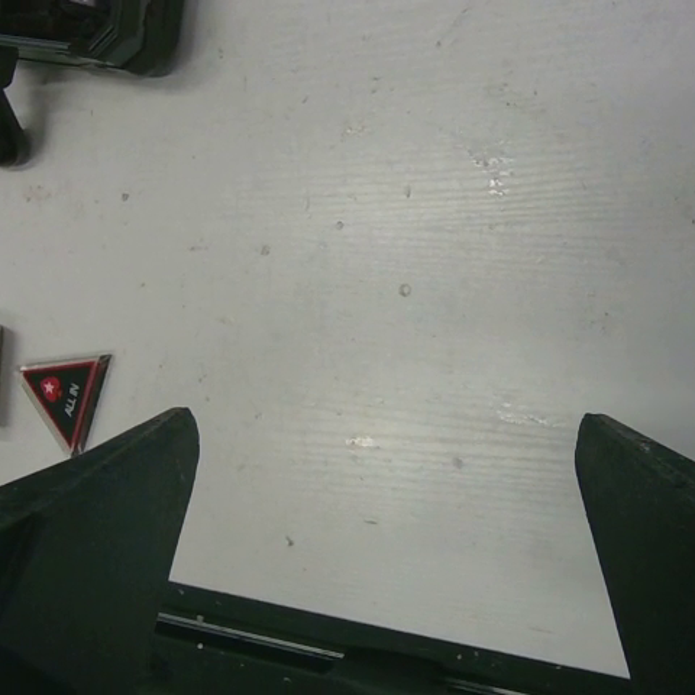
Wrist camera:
**teleop check: sideways distance from claw to the triangle? Round it.**
Centering the tool tip on the triangle calls for a sideways translation of 19 cm left.

**How much does the wrist need to advance for the fingertips to be even with the triangle? Round it.**
The remaining forward travel before the fingers are even with the triangle is 14 cm.

